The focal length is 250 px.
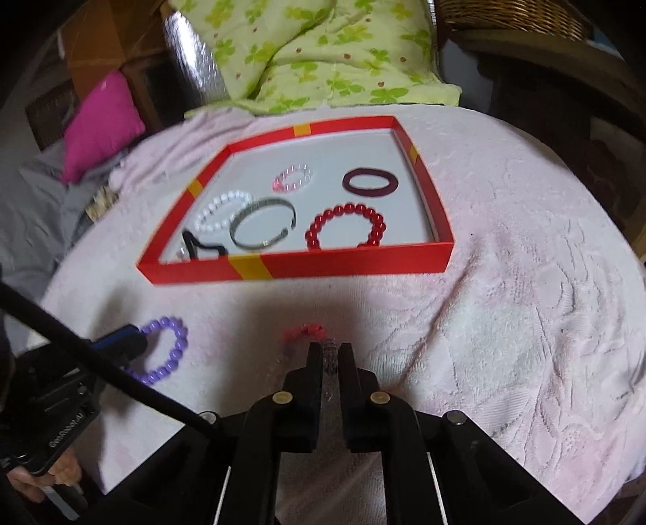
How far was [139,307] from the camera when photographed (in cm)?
19.8

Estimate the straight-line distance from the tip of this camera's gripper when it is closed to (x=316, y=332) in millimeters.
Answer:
21

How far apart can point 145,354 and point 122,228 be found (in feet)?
0.982

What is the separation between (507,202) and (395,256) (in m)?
0.166

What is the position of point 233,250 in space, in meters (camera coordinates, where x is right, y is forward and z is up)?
(-0.080, 0.200, 0.029)

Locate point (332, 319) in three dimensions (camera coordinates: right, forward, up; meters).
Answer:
(0.003, 0.153, -0.022)

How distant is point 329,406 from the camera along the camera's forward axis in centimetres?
12.2

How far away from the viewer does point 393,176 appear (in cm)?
22.5

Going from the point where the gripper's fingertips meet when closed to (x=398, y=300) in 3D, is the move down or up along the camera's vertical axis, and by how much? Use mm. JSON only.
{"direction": "up", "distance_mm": 26}

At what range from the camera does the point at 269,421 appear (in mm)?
64

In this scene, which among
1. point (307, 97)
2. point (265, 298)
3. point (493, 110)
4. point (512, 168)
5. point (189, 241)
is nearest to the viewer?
point (265, 298)

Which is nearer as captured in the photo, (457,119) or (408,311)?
(408,311)

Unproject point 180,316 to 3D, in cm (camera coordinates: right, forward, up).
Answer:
(-12.0, 17.7, -2.6)

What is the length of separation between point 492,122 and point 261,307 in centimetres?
55.7

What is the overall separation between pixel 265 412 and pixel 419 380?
0.088 meters

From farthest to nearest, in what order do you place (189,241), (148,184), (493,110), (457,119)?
(493,110) → (148,184) → (457,119) → (189,241)

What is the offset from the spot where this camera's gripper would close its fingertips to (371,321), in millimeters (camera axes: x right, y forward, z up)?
(26, 19, 14)

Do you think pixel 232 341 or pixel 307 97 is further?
pixel 307 97

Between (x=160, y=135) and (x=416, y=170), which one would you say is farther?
(x=160, y=135)

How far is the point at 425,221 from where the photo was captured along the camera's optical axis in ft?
0.618

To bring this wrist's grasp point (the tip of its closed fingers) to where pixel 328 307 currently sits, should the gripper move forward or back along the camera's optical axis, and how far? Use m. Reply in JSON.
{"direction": "forward", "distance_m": 0.029}

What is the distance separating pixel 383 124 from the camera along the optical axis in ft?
0.973

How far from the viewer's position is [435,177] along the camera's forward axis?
0.233 metres

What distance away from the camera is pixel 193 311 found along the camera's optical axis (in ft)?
0.582

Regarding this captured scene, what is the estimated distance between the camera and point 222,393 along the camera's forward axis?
0.135 metres

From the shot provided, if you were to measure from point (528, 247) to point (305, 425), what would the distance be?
219 mm

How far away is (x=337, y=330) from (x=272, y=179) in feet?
0.657
